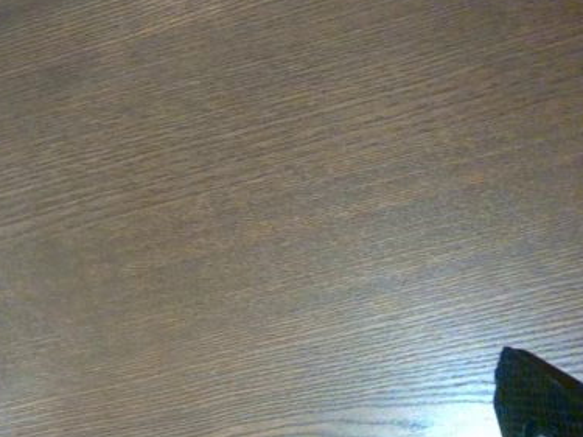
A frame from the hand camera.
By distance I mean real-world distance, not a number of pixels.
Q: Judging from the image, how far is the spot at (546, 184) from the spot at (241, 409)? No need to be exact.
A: It's about 23 cm.
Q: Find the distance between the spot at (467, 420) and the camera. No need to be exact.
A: Estimated at 32 cm.
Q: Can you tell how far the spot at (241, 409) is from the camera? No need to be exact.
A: 31 cm, roughly.
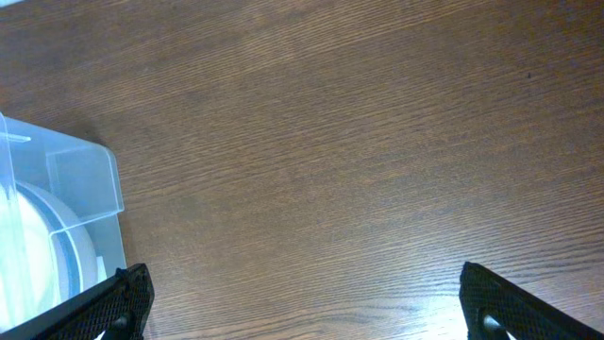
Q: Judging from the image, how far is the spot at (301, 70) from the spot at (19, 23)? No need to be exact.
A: It's about 32 cm.
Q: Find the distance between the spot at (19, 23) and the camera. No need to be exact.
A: Estimated at 34 cm.
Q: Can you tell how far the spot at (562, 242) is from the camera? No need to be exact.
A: 29 cm, roughly.
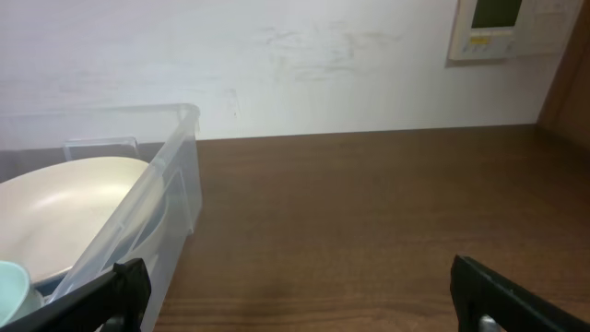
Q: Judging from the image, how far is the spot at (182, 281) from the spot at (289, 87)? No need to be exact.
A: It's about 40 cm.
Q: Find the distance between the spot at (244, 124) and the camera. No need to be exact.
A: Estimated at 61 cm.
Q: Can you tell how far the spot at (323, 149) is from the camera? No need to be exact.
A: 56 cm, roughly.
